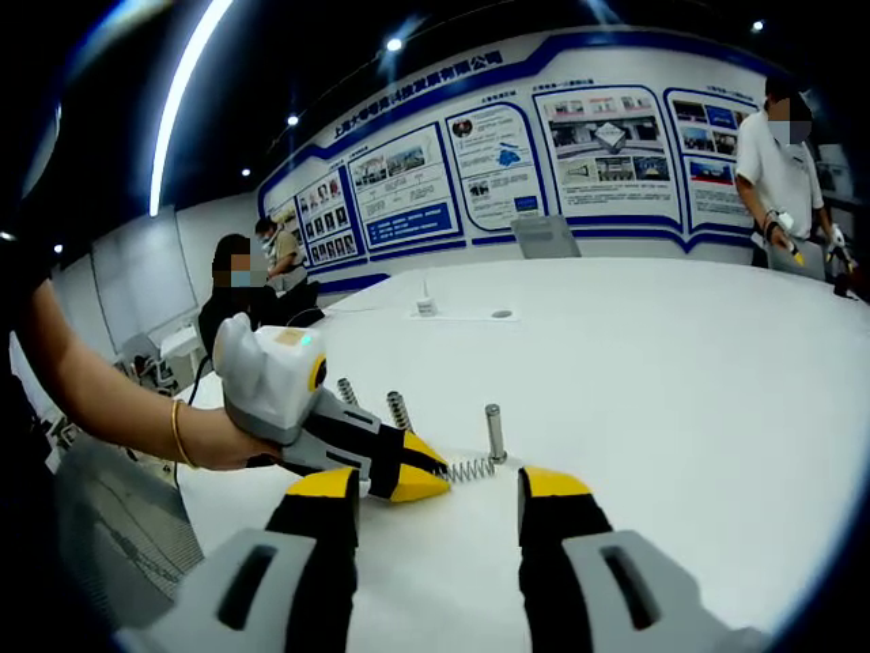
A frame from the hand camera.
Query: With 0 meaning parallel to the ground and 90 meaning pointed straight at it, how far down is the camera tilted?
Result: 20°
